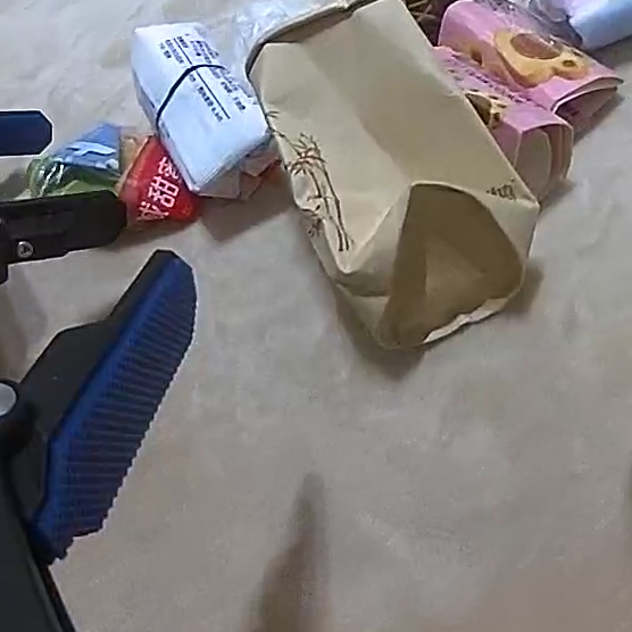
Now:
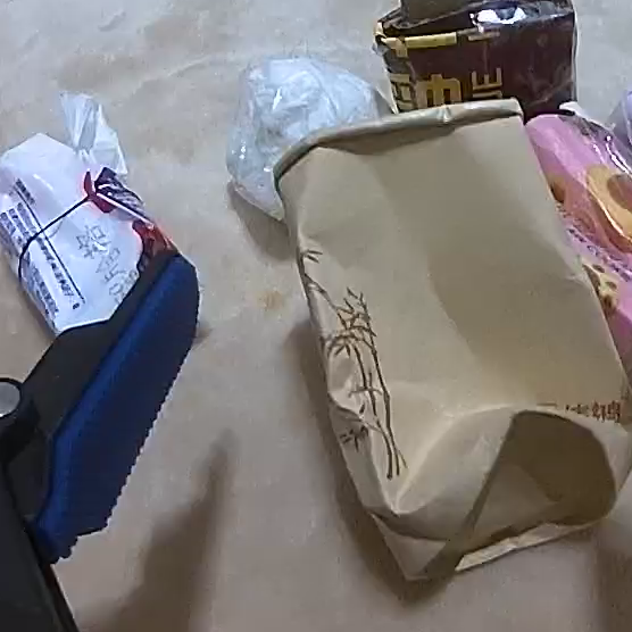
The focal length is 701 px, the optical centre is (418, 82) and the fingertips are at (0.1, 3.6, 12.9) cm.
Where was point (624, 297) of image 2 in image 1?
[512, 112]
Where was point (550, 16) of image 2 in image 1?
out of view
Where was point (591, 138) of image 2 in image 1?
[499, 10]
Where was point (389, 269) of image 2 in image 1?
[329, 117]
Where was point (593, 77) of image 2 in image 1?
out of view
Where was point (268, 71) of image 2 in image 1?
[249, 12]
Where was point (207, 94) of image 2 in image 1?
[218, 45]
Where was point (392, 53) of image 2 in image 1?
out of view
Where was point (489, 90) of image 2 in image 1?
out of view
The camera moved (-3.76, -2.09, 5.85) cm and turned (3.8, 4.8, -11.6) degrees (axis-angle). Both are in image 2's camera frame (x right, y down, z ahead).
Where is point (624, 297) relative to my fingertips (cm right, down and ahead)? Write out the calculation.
Match in image 1: (512, 112)
Lens distortion: large, but it mostly cancels out here
Corrected for the turn = (512, 112) rotated by (-3.8, -4.8, 11.6) degrees = (441, 170)
Parallax in x = 441 - 624 = -183 px
Pixels from centre = 441 - 418 = 23 px
Depth = (focal length × move right - pixels from centre × move ahead) / parallax = (701 × (-3.76) - 23 × 5.85) / (-183) = (-2635.76 - 134.55) / (-183) = -2770.31 / (-183) = 15.1 cm
Right of the camera ≈ 4.8 cm
Down from the camera ≈ 5.0 cm
Offset = (right, down, depth) - fingertips = (4.8, 5.0, 15.1) - (0.1, 3.6, 12.9) = (4.7, 1.4, 2.2) cm
Between the fingers? no
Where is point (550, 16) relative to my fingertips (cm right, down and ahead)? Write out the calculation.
Match in image 1: out of view, so can't triangulate
Depth by eye ≈ 19.4 cm
Right of the camera = (x - centre x) × depth / focal length = (550 - 418) × 19.4 / 701 = 3.7 cm
Down from the camera = (y - centre y) × depth / focal length = (16 - 82) × 19.4 / 701 = -1.8 cm
Offset = (right, down, depth) - fingertips = (3.7, -1.8, 19.4) - (0.1, 3.6, 12.9) = (3.6, -5.4, 6.5) cm
Between the fingers? no
